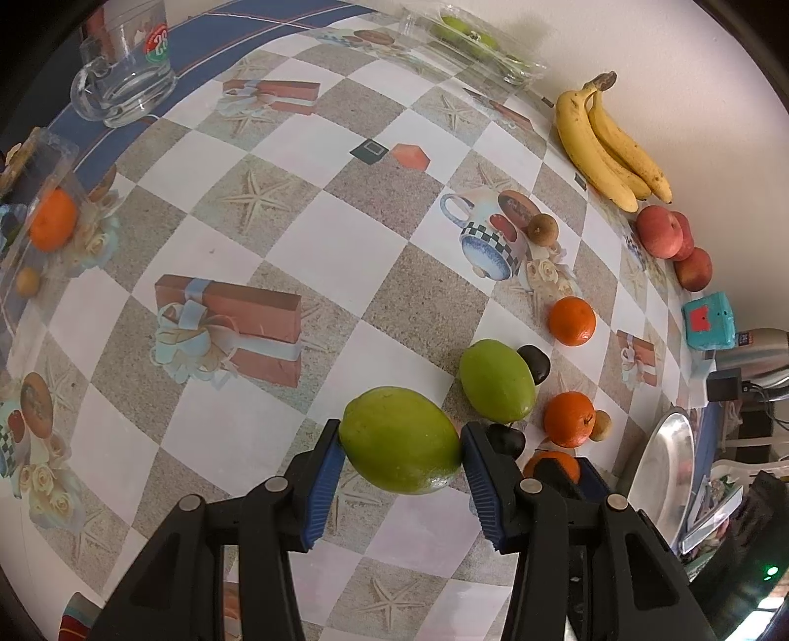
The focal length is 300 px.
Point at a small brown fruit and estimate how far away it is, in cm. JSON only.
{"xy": [543, 230], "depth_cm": 20.1}
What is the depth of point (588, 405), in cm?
17.5
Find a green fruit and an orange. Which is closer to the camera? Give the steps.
Green fruit: at (398, 439), depth ≈ 9.7 cm
Orange: at (568, 419), depth ≈ 17.2 cm
Depths: 9.7 < 17.2
Closer to the camera: green fruit
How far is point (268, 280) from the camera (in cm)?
15.5
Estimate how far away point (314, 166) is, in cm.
17.2
